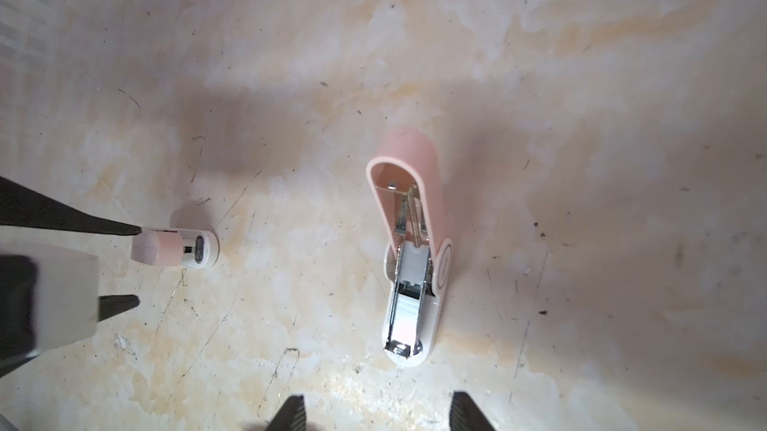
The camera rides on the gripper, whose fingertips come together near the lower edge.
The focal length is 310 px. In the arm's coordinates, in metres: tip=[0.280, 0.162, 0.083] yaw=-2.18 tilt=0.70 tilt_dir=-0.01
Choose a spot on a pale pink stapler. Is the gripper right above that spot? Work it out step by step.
Pale pink stapler: at (419, 244)
Where the gripper would land: (432, 356)
Gap right in the image ≈ 0.001 m
Gap up in the image ≈ 0.053 m
Image right, in the arm's axes = (cos(yaw), sin(yaw)) = (cos(-2.18), sin(-2.18)) = (-0.572, -0.820)
Image up, in the arm's axes = (-sin(yaw), cos(yaw)) = (0.820, -0.572)
Move = gap right × image right + gap up × image up = 0.001 × (-0.572, -0.820) + 0.053 × (0.820, -0.572) = (0.043, -0.031) m
New position = tip + move = (0.280, 0.162) + (0.043, -0.031) = (0.323, 0.131) m
Distance to move = √(0.043² + (-0.031)²) = 0.053 m
Lined up (within 0.02 m)? 0.053 ≥ 0.02, so no
